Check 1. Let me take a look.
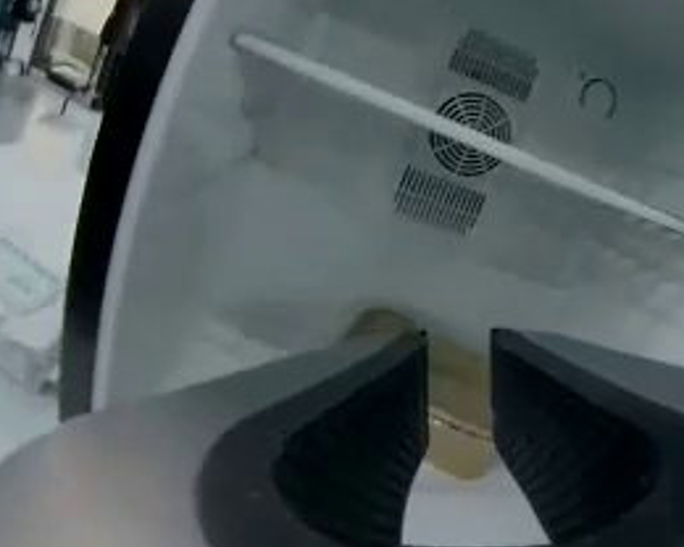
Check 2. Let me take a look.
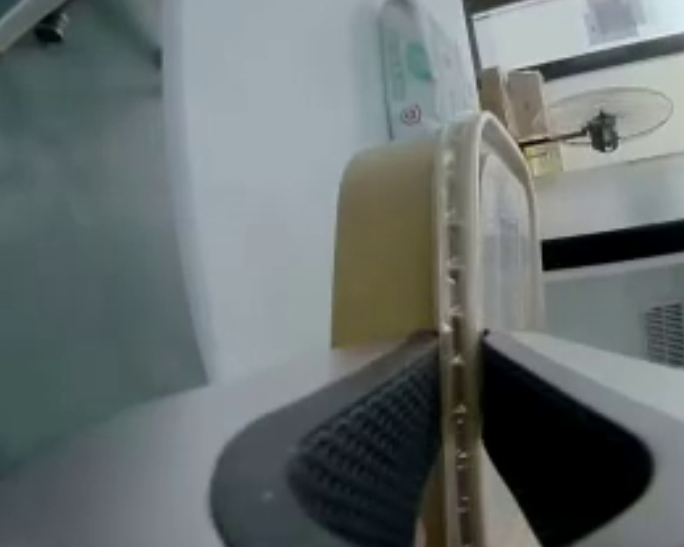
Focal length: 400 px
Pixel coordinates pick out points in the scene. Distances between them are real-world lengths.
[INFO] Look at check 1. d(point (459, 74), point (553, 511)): 13.4 inches
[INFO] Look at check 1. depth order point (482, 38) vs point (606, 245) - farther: point (606, 245)
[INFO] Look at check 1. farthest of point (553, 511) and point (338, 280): point (338, 280)
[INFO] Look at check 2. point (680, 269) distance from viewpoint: 14.0 inches
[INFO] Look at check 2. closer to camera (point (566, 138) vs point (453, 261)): point (453, 261)
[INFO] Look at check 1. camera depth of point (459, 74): 12.7 inches
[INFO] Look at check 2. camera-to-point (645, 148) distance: 89.3 inches
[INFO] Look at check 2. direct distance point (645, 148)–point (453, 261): 125.2 inches
